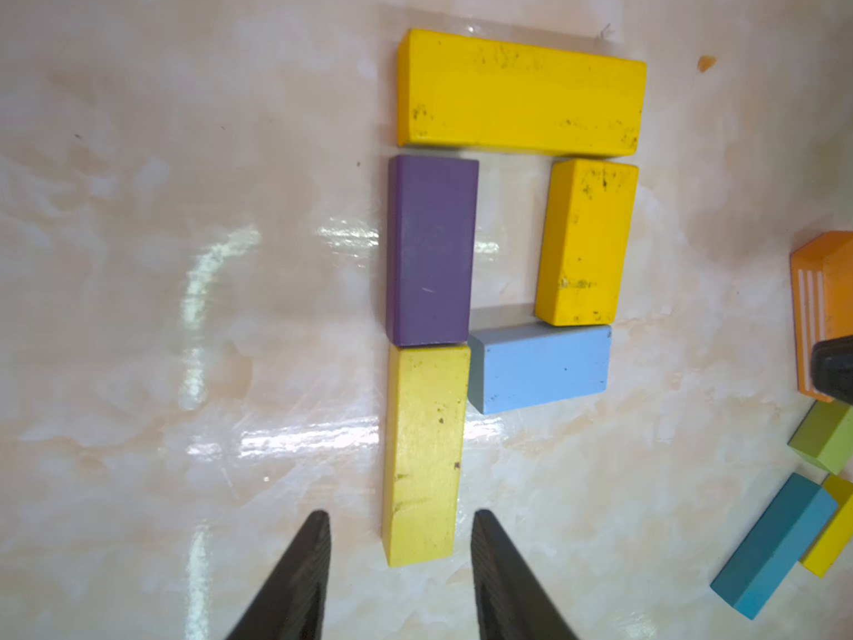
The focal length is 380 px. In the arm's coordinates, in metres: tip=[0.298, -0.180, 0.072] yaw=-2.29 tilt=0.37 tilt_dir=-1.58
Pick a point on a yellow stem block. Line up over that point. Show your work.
Yellow stem block: pixel (422, 451)
Going straight down, the gripper lands at: (363, 415)
Offset right in the image ≈ 0.021 m
Offset up in the image ≈ -0.010 m
Image right, in the arm's axes = (cos(yaw), sin(yaw)) = (cos(-2.29), sin(-2.29)) = (-0.659, -0.752)
Image up, in the arm's axes = (-sin(yaw), cos(yaw)) = (0.752, -0.659)
Move = offset right × image right + offset up × image up = 0.021 × (-0.659, -0.752) + (-0.010) × (0.752, -0.659) = (-0.021, -0.009) m
Goal = tip + move = (0.298, -0.180) + (-0.021, -0.009) = (0.277, -0.189) m
Distance to move = √((-0.021)² + (-0.009)²) = 0.023 m
Lined up already (within 0.02 m)? 0.023 ≥ 0.02, so no
